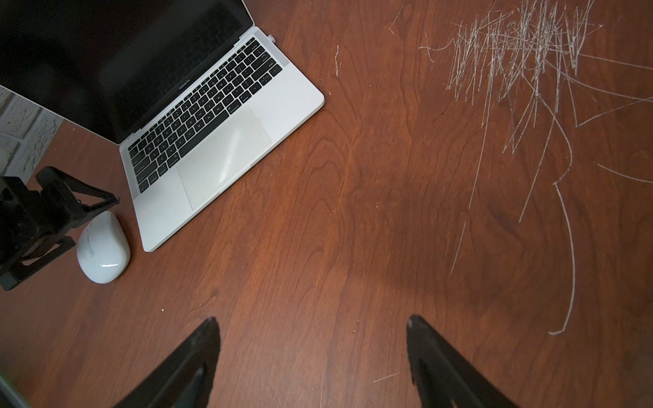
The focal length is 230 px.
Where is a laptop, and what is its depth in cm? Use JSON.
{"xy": [171, 77], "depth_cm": 37.1}
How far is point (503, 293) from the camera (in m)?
0.19
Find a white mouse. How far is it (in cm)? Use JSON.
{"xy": [103, 247], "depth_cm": 31.1}
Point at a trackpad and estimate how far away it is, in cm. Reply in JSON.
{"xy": [236, 143], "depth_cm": 32.2}
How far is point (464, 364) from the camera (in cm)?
6.7
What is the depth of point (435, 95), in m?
0.26
